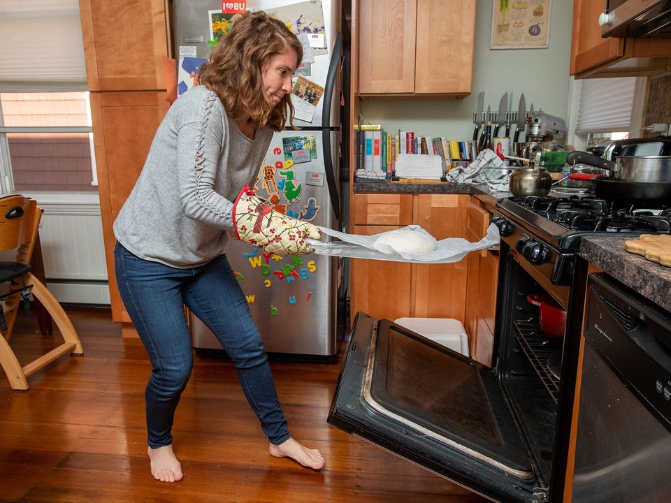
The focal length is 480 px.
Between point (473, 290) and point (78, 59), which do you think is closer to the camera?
point (473, 290)

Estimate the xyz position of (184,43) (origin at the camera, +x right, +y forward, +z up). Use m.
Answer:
(-0.72, 2.32, 1.00)

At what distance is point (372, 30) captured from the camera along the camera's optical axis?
107 inches

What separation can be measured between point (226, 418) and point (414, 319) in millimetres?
1079

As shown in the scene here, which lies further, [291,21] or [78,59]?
[78,59]

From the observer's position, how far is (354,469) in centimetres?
171

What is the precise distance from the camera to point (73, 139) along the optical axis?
10.8ft

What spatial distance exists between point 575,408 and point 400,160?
2.08m

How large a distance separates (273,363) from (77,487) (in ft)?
3.54

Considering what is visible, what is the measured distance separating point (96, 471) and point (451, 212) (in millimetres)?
1936

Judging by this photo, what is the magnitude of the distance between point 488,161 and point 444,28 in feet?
2.57

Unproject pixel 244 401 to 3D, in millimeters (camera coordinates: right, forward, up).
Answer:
(-409, 2176, -673)

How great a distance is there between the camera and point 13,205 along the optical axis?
234 centimetres

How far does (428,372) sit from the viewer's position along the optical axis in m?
1.52

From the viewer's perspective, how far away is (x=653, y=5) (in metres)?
1.31

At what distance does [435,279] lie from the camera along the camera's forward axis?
260 cm

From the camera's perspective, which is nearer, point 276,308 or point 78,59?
point 276,308

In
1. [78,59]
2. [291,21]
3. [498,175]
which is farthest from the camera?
[78,59]

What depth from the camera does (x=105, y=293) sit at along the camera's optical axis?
3.35 metres

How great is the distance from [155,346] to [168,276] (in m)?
0.22

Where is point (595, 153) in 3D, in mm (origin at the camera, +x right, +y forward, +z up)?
(1123, 2081, 424)

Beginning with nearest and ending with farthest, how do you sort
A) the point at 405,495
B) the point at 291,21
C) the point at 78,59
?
the point at 405,495
the point at 291,21
the point at 78,59

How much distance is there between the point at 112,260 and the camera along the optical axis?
269cm
